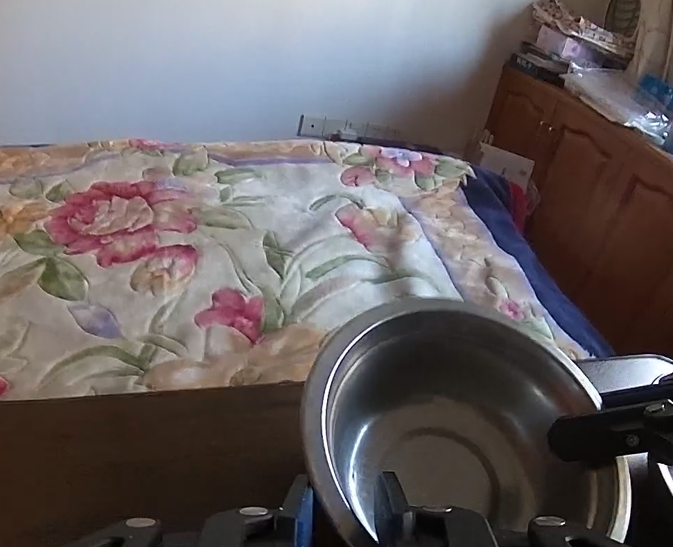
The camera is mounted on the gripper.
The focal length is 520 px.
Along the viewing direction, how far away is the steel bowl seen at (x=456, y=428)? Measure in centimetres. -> approx. 20.5 centimetres
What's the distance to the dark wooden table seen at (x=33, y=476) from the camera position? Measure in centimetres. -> approx. 17.0 centimetres
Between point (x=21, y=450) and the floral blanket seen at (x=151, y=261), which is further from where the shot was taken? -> the floral blanket seen at (x=151, y=261)
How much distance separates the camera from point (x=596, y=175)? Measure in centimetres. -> approx. 146.8 centimetres
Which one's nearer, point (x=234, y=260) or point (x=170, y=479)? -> point (x=170, y=479)
